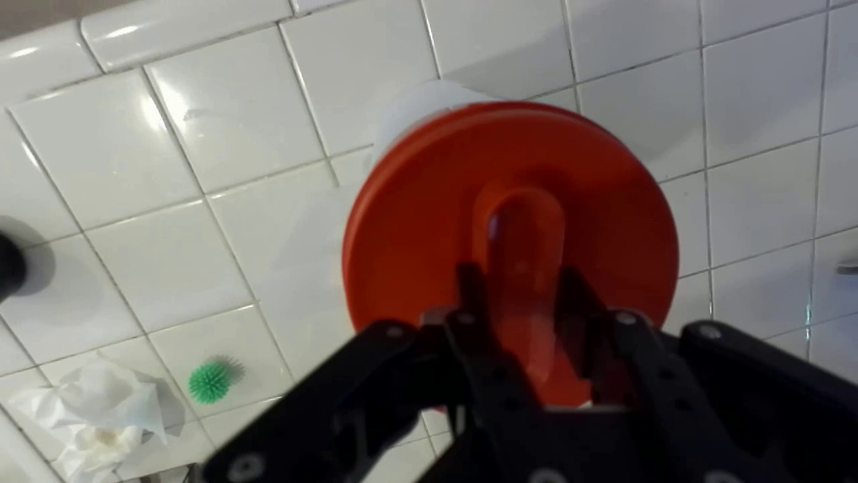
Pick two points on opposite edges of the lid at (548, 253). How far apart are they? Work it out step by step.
Real size ≈ 11.6 cm
Endpoints: (366, 182), (670, 302)
Size in pixels = √((670 - 366)² + (302 - 182)²) = 327 px
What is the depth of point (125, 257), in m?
0.44
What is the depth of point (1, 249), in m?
0.41
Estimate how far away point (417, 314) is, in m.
0.17
